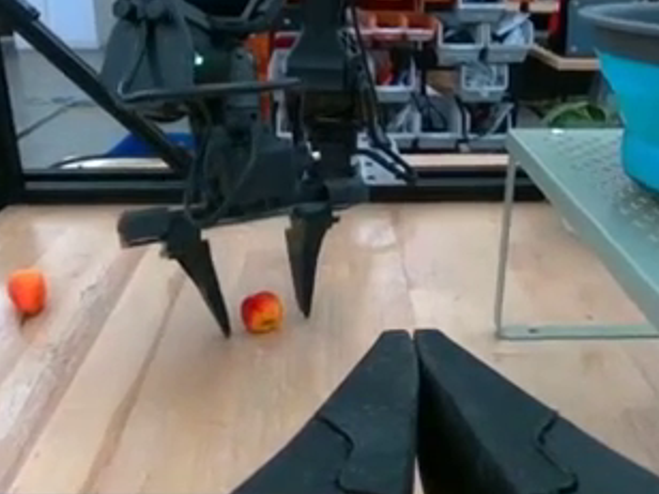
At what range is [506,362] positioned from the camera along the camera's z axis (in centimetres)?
46.9

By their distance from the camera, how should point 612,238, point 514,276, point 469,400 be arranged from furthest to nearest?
point 514,276 > point 612,238 > point 469,400

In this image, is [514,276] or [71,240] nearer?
[514,276]

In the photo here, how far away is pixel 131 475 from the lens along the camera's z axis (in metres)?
0.373

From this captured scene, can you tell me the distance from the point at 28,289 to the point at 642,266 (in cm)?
44.5

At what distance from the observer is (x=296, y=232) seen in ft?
1.675

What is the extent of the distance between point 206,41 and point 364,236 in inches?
11.61

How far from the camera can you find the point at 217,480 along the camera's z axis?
369mm

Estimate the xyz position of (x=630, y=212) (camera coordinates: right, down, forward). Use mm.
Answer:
(132, -15, 300)

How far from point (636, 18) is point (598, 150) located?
7.4 centimetres

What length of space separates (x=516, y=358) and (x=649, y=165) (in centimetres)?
21.0

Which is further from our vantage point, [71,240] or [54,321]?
[71,240]

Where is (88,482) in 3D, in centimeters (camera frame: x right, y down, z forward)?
(-12.8, 12.5, 36.8)

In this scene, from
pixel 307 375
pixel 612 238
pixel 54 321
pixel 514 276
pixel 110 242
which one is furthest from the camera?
pixel 110 242

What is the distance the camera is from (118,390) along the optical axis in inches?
17.52

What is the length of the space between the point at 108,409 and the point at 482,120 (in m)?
2.143

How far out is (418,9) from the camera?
7.510 ft

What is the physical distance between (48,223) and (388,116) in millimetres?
1790

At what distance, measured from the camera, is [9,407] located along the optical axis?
42.7 cm

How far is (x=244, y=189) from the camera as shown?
1.530 ft

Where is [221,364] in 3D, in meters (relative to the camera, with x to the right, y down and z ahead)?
(-0.073, 0.080, 0.470)

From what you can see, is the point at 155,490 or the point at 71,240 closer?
the point at 155,490

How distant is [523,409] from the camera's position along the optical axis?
76mm
